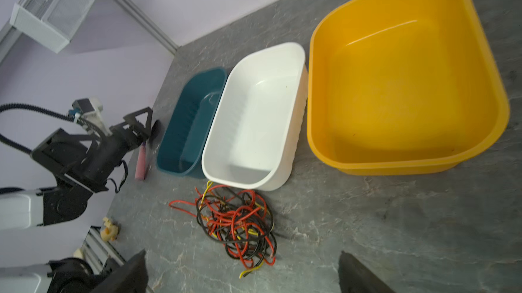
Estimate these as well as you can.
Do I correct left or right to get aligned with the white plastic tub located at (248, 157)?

right

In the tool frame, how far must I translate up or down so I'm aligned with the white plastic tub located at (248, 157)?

down by 0.095 m

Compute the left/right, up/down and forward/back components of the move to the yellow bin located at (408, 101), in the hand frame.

right by 0.219 m, up by 0.026 m, forward by 0.193 m

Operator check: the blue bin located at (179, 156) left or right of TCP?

left

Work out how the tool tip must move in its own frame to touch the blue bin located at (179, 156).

left by 0.157 m, down by 0.152 m, forward by 0.389 m

